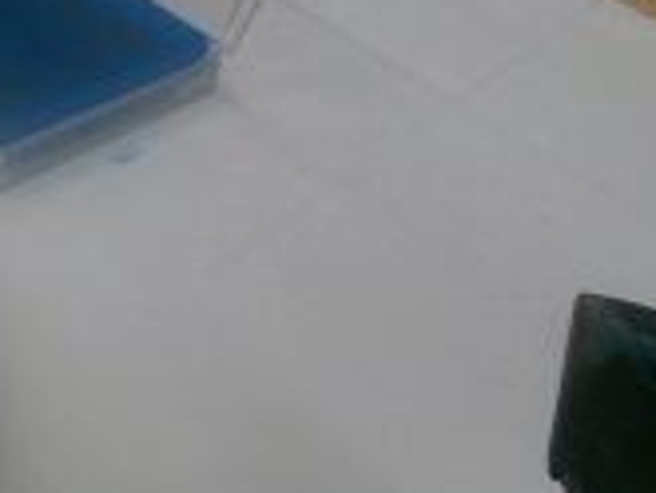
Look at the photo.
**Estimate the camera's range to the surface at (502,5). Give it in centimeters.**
38 cm

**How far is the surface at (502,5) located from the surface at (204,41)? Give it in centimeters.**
17 cm

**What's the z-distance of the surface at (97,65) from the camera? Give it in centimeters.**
24 cm

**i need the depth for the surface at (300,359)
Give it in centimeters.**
20 cm

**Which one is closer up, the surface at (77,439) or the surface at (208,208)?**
the surface at (77,439)

